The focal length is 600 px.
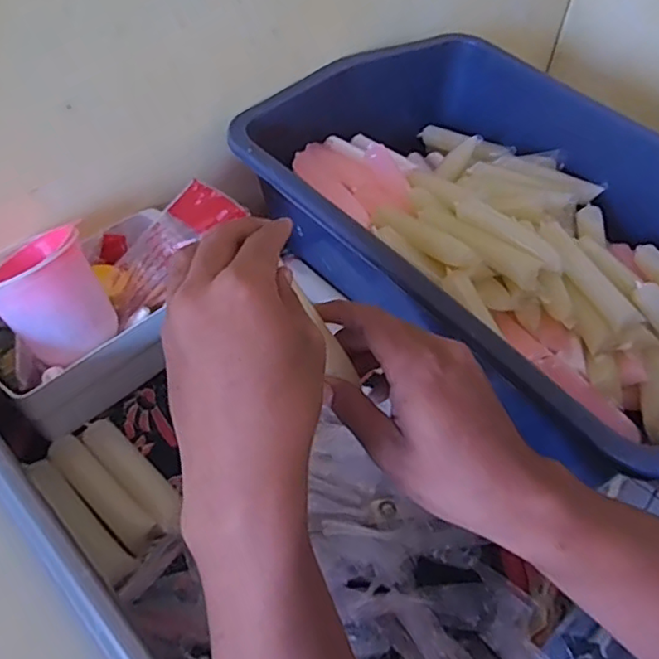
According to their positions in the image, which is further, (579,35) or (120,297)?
(579,35)

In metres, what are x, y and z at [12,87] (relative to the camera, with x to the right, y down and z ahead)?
(-0.223, -0.172, 0.416)

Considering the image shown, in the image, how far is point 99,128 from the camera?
1.584 feet

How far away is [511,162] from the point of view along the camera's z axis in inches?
25.07

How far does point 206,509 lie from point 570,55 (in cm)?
110.5

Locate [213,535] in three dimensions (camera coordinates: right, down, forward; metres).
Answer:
(-0.049, 0.087, 0.264)

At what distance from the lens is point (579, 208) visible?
653 millimetres

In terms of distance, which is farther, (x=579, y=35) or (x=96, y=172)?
(x=579, y=35)

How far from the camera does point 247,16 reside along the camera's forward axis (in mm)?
523

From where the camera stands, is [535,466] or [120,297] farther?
[120,297]

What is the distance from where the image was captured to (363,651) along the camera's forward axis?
41.7cm

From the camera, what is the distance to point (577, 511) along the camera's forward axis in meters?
0.323

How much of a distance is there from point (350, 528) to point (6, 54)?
411 millimetres

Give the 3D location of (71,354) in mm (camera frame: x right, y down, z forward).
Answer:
(-200, 17, 472)

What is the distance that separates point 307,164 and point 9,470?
0.387 meters

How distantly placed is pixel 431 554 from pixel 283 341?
0.256m

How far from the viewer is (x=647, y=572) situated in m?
0.328

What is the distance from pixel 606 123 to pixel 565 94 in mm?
58

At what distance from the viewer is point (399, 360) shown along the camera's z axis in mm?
326

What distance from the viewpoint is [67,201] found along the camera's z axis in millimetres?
507

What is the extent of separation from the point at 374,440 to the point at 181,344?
12.3 cm

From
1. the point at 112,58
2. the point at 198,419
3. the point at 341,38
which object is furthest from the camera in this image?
the point at 341,38

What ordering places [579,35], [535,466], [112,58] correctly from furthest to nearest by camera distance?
[579,35]
[112,58]
[535,466]
